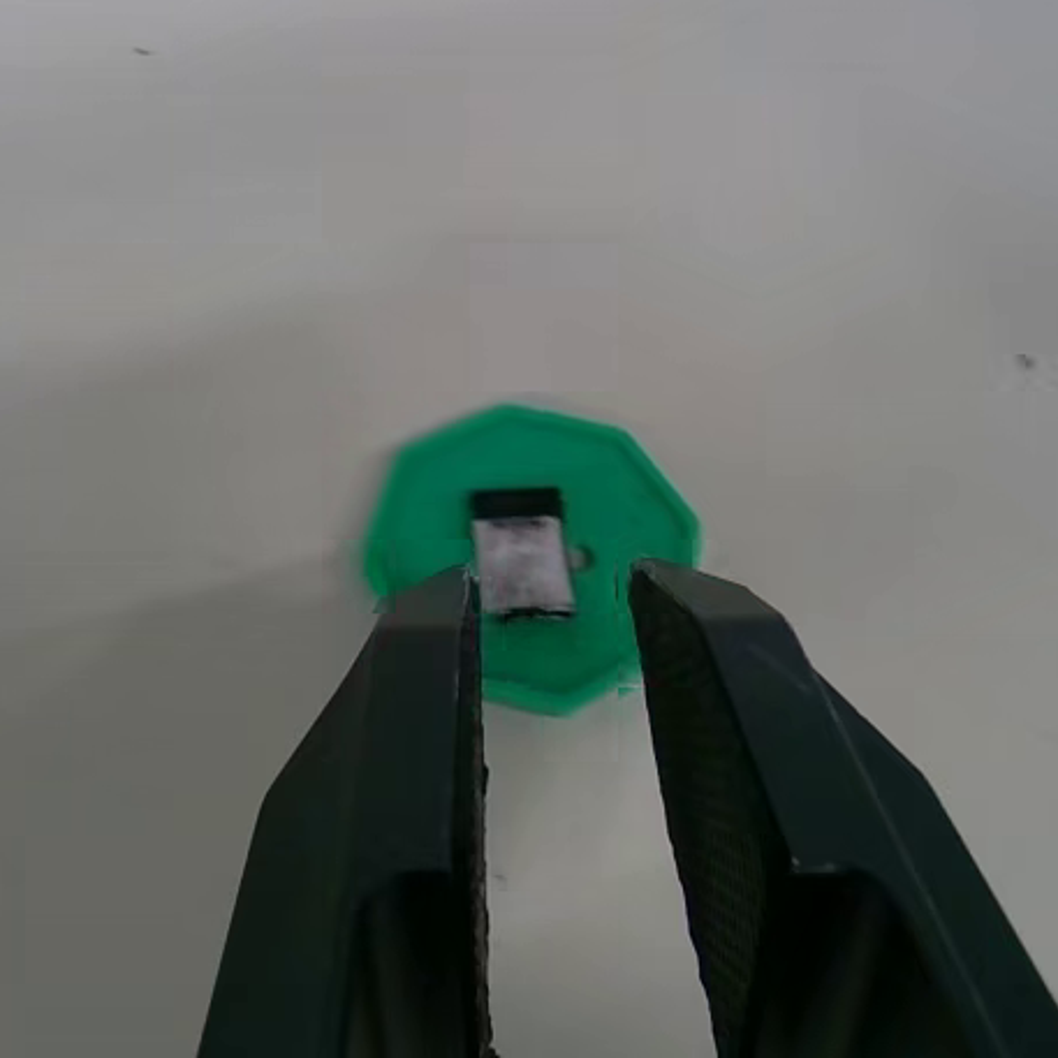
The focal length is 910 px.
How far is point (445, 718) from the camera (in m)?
0.069
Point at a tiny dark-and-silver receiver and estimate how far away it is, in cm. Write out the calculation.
Pixel: (522, 561)
Endpoints: (475, 559), (565, 550)
Size in pixels = √((565 − 475)² + (559 − 550)²) = 90 px
Real size ≈ 1.3 cm
Depth = focal length × real size / size in pixels = 910 × 1.3 / 90 = 13.1 cm
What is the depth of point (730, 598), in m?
0.081
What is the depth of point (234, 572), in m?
0.136
